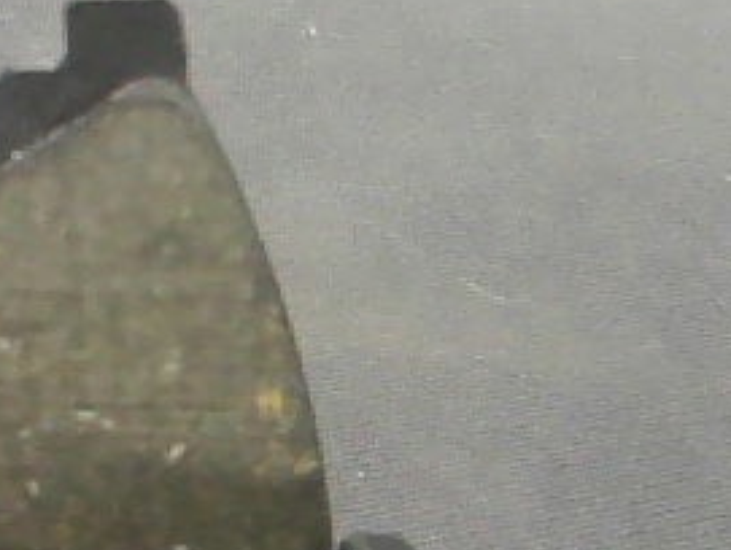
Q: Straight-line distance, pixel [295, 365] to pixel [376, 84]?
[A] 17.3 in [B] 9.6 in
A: [A] 17.3 in
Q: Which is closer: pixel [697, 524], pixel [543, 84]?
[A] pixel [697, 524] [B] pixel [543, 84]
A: [A] pixel [697, 524]
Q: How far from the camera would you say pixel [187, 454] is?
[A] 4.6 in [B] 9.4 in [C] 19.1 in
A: [A] 4.6 in
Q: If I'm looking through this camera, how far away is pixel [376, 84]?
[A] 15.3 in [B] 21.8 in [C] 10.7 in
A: [B] 21.8 in
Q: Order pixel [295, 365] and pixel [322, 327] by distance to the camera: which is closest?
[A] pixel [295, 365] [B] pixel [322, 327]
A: [A] pixel [295, 365]
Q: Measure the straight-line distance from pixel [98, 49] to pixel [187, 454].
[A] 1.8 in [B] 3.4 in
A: [A] 1.8 in
